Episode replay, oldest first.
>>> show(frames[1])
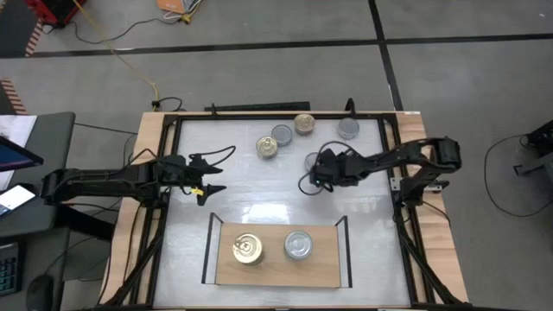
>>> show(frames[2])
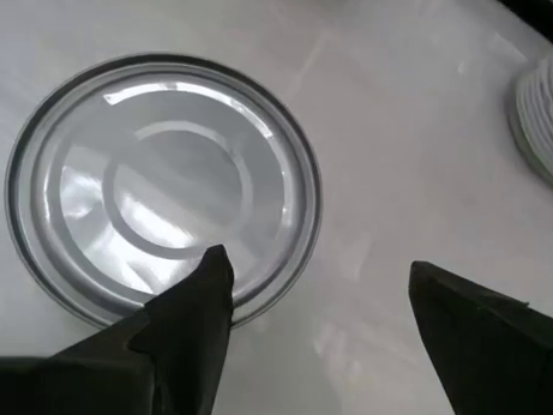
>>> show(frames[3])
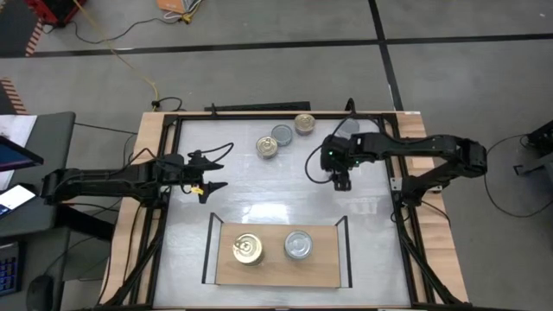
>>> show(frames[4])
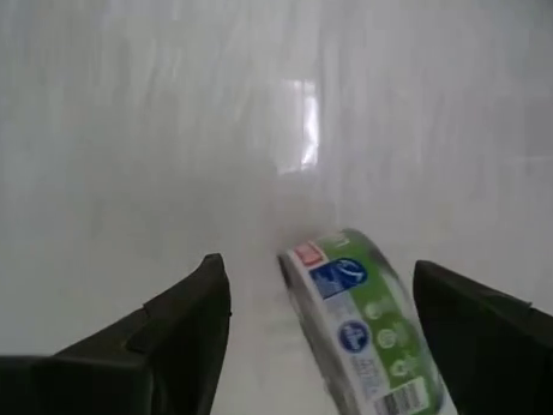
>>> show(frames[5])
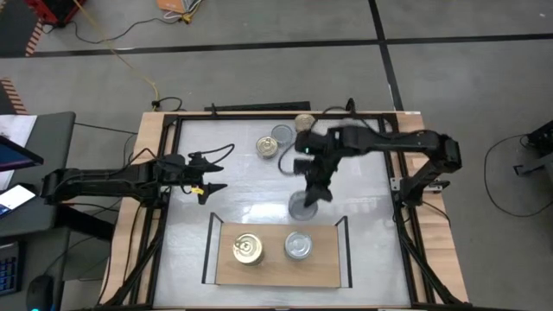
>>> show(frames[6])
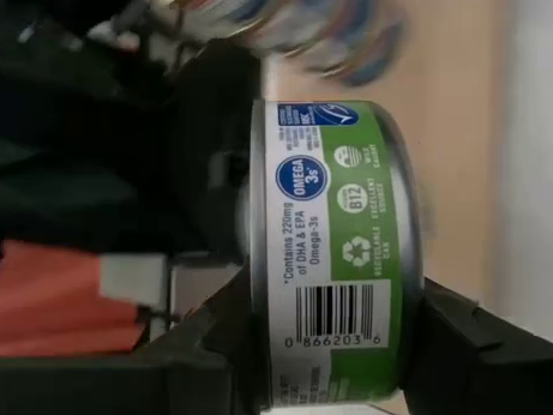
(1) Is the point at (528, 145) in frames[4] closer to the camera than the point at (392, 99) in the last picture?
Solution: Yes.
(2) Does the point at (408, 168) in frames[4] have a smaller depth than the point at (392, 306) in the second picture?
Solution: No.
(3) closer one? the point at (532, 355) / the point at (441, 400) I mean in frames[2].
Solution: The point at (532, 355).
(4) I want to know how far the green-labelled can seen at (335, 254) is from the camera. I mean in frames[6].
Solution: 0.077 m.
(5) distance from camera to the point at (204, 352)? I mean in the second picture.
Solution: 0.084 m.
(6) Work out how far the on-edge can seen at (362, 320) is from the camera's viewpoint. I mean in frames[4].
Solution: 0.141 m.
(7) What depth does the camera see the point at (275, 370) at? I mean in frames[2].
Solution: 0.126 m.
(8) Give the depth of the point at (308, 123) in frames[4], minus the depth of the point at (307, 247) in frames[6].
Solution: 0.127 m.
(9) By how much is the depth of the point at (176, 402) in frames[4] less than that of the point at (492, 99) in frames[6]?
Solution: 0.184 m.
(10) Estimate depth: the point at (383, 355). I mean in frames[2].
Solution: 0.137 m.
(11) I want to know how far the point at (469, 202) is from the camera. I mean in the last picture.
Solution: 0.258 m.
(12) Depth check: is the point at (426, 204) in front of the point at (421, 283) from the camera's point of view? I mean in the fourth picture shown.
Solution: No.
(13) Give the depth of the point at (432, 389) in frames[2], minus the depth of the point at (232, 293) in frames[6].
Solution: 0.057 m.
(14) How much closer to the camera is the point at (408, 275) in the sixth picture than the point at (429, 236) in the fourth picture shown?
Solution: 0.136 m.
